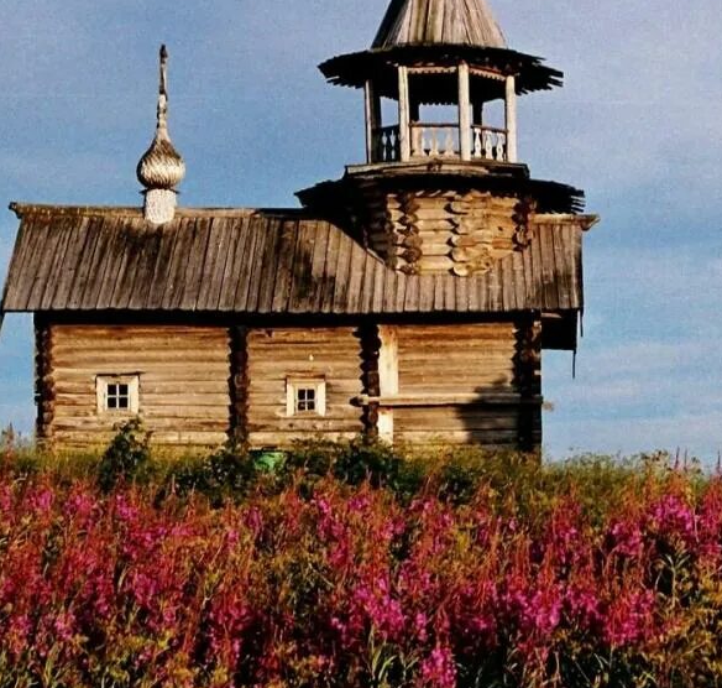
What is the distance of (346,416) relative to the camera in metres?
28.1

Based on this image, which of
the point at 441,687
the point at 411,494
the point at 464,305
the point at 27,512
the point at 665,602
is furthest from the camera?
the point at 464,305

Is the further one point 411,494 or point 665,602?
point 411,494

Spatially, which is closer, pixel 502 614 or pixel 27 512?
pixel 502 614

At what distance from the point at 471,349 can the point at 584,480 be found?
8398mm

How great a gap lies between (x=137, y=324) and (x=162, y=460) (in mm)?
6949

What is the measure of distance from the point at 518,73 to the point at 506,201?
8.95 feet

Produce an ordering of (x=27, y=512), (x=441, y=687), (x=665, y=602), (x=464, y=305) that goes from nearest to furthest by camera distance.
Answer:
(x=441, y=687) → (x=665, y=602) → (x=27, y=512) → (x=464, y=305)

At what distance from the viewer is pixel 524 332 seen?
2803cm

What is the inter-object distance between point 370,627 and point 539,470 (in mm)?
14324

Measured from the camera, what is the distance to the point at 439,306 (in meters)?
27.7

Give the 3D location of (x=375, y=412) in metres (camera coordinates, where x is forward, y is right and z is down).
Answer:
(28.05, 0.26, 1.26)

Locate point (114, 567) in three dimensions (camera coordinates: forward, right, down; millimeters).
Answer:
(8699, -1417, 1281)

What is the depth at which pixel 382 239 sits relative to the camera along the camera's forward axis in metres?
29.0

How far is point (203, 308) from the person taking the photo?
27.8 meters

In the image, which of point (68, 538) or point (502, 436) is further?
point (502, 436)

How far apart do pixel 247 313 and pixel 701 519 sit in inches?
768

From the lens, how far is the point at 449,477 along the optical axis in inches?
753

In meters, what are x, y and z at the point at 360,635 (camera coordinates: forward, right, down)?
(7.40, 0.00, 1.41)

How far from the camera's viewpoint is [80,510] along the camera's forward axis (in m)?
10.1

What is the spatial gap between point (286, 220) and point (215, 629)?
22.9m

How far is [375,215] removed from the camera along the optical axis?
1151 inches

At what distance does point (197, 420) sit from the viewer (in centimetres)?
2826
